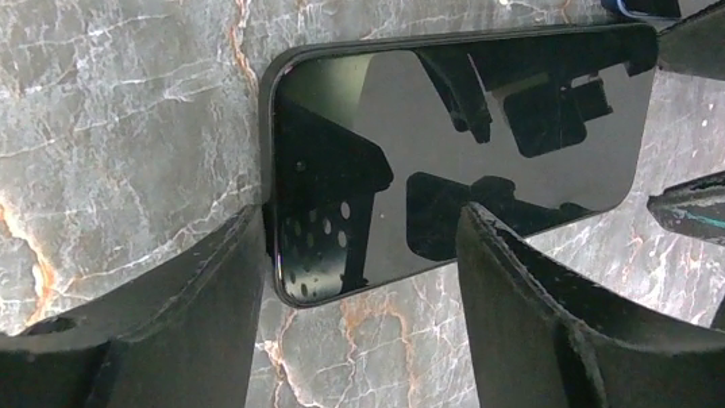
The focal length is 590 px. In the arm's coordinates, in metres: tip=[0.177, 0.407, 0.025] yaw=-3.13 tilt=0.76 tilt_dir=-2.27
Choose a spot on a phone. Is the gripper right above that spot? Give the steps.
Phone: pixel (415, 126)
Going straight down, the gripper lands at: (340, 198)
Error right in the picture ≈ 0.023 m
Error up in the picture ≈ 0.017 m
Picture right, in the arm's axes = (cos(yaw), sin(yaw)) = (cos(-3.13), sin(-3.13)) = (-1.000, -0.012)
Picture up, in the arm's axes = (-sin(yaw), cos(yaw)) = (0.012, -1.000)
Move = error right × picture right + error up × picture up = 0.023 × (-1.000, -0.012) + 0.017 × (0.012, -1.000) = (-0.023, -0.017) m
New position = tip + move = (0.177, 0.407) + (-0.023, -0.017) = (0.154, 0.390) m
Distance to move = √((-0.023)² + (-0.017)²) = 0.029 m
Lined up (within 0.02 m)? 0.029 ≥ 0.02, so no
